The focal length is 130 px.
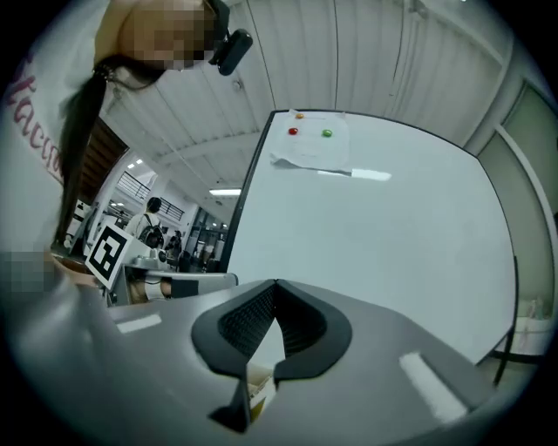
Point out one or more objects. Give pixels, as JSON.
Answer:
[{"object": "yellowish box", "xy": [257, 388]}]

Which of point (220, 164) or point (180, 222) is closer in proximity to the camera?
point (220, 164)

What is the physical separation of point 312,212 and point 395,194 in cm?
17.2

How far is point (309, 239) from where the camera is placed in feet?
0.650

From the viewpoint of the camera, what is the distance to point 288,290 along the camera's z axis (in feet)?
0.293

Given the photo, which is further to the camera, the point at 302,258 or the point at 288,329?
the point at 302,258

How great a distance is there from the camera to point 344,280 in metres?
0.170

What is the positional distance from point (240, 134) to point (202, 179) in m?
1.285

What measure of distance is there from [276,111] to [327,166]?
29.6cm

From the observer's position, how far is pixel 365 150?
0.821 feet

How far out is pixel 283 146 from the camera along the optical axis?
0.281m

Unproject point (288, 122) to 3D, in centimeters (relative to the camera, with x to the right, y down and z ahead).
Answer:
(2.2, -28.0, 32.1)

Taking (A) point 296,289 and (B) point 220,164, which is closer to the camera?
(A) point 296,289

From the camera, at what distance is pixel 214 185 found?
2.456 meters

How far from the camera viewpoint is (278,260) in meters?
0.194

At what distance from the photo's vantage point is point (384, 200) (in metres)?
0.202

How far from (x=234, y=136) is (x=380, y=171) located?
171.8 centimetres

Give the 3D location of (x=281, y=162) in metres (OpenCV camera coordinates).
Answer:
(0.002, -0.124, 0.263)
